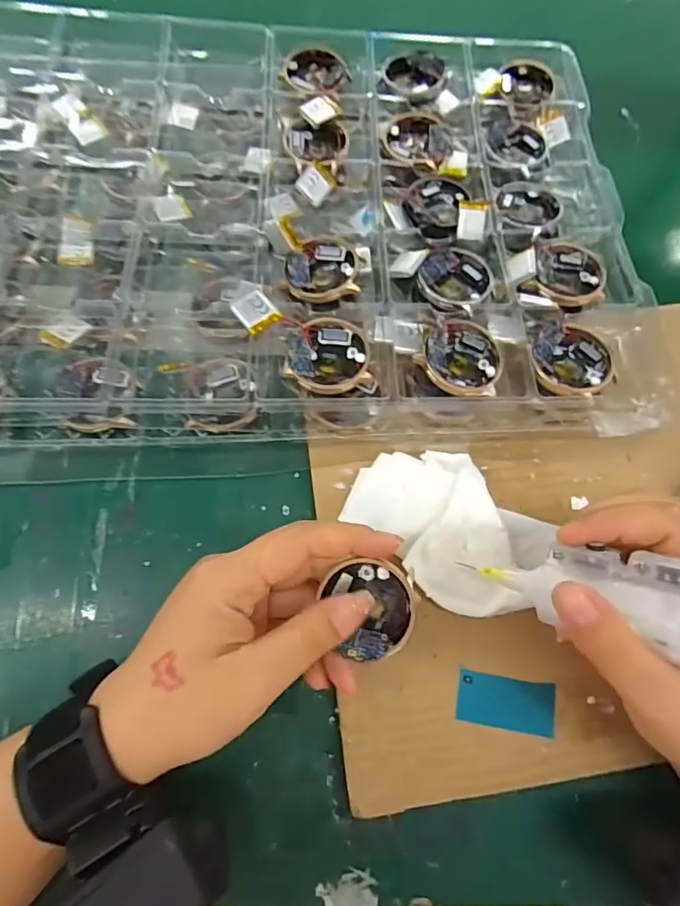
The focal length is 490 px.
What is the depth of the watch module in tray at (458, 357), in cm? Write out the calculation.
Edges: (414, 358), (501, 358)
Actual size: about 4.7 cm
Size in pixels = 501 - 414 = 87 px
Depth = focal length * actual size / size in pixels = 490 * 4.7 / 87 = 26.5 cm
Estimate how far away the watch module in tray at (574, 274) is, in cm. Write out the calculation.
Edges: (534, 277), (606, 277)
Actual size: about 4.3 cm
Size in pixels = 606 - 534 = 72 px
Depth = focal length * actual size / size in pixels = 490 * 4.3 / 72 = 29.3 cm
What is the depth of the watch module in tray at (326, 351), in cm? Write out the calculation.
Edges: (284, 361), (369, 361)
Actual size: about 4.6 cm
Size in pixels = 369 - 284 = 85 px
Depth = focal length * actual size / size in pixels = 490 * 4.6 / 85 = 26.5 cm
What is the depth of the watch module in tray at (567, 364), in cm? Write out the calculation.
Edges: (531, 359), (612, 360)
Actual size: about 4.4 cm
Size in pixels = sqrt((612 - 531)^2 + (360 - 359)^2) = 81 px
Depth = focal length * actual size / size in pixels = 490 * 4.4 / 81 = 26.6 cm
